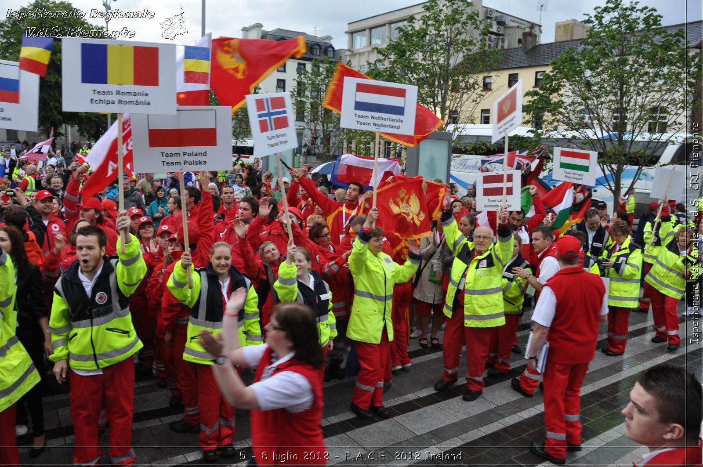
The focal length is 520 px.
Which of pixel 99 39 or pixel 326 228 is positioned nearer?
pixel 99 39

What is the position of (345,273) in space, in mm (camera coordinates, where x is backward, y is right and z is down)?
(-6211, -75, 479)

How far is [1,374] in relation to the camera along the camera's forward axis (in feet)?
12.3

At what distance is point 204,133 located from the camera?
15.6 ft

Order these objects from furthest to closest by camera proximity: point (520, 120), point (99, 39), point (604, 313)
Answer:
point (520, 120)
point (604, 313)
point (99, 39)

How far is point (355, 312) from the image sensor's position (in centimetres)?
557

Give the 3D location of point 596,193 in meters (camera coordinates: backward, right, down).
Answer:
(-24.89, 11.65, -1.88)

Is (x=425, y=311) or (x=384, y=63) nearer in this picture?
(x=425, y=311)

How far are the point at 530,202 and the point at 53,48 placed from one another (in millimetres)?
30876

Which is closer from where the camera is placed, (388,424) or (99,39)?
(99,39)

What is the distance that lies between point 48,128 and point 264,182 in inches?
1321

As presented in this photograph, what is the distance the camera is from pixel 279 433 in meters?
2.80

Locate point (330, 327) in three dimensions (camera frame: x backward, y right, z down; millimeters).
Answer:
(-5512, -224, 988)

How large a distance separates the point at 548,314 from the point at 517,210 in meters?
3.26

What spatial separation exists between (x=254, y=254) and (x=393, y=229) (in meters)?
1.79

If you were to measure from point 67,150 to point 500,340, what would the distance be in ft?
142

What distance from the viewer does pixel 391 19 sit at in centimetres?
5584

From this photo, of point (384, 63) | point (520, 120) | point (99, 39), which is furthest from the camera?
point (384, 63)

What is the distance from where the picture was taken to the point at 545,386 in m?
5.08

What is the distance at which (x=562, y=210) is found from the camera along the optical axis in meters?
9.62

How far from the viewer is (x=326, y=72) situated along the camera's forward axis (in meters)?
26.6

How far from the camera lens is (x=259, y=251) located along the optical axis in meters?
5.30

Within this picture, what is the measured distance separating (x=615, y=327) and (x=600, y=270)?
88cm
